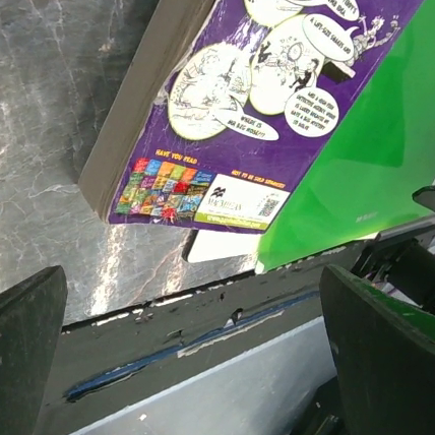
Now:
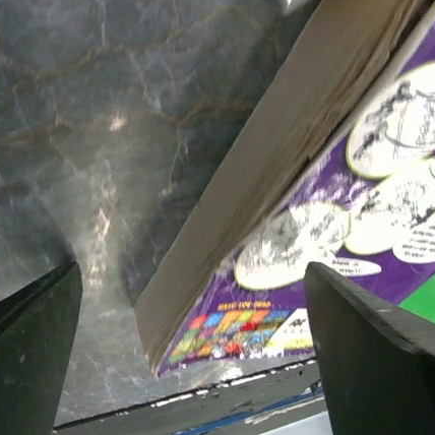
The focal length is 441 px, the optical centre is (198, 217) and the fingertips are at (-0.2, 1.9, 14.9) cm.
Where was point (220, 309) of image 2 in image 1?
[157, 155]
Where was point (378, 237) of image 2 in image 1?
[273, 96]
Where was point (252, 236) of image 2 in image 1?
[181, 66]
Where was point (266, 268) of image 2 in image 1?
[192, 113]
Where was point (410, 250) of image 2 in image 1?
[297, 118]
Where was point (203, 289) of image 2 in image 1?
[145, 120]
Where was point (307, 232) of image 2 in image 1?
[220, 77]
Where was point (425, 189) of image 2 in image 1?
[301, 48]
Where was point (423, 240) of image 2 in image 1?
[305, 108]
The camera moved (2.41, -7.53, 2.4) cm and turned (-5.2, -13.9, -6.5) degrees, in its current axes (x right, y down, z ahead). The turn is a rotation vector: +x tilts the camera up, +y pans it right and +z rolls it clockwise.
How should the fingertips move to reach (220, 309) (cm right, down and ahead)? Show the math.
In image 1: (157, 155)
Lens distortion: small
Without the rotation = (157, 155) rotated by (5.2, 13.9, 6.5) degrees = (275, 114)
Parallax in y = 114 − 309 = -195 px
Pixels from centre = 114 − 217 = -103 px
Depth = (focal length × move down − pixels from centre × move ahead) ÷ parallax = (441 × (-7.53) − (-103) × 2.4) ÷ (-195) = (-3320.73 − (-247.2)) ÷ (-195) = -3073.53 ÷ (-195) = 15.8 cm
Right of the camera = (x − centre x) × depth ÷ focal length = (220 − 198) × 15.8 ÷ 441 = 0.8 cm
Down from the camera = (y − centre y) × depth ÷ focal length = (309 − 217) × 15.8 ÷ 441 = 3.3 cm
Offset = (right, down, depth) − fingertips = (0.8, 3.3, 15.8) − (-0.2, 1.9, 14.9) = (1.0, 1.4, 0.9) cm
Between the fingers? maybe
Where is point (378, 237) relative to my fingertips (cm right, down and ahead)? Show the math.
In image 1: (273, 96)
Lens distortion: small
Without the rotation = (273, 96) rotated by (5.2, 13.9, 6.5) degrees = (412, 57)
Parallax in y = 57 − 237 = -180 px
Pixels from centre = 57 − 217 = -160 px
Depth = (focal length × move down − pixels from centre × move ahead) ÷ parallax = (441 × (-7.53) − (-160) × 2.4) ÷ (-180) = (-3320.73 − (-384)) ÷ (-180) = -2936.73 ÷ (-180) = 16.3 cm
Right of the camera = (x − centre x) × depth ÷ focal length = (378 − 198) × 16.3 ÷ 441 = 6.7 cm
Down from the camera = (y − centre y) × depth ÷ focal length = (237 − 217) × 16.3 ÷ 441 = 0.7 cm
Offset = (right, down, depth) − fingertips = (6.7, 0.7, 16.3) − (-0.2, 1.9, 14.9) = (6.9, -1.2, 1.4) cm
Between the fingers? no
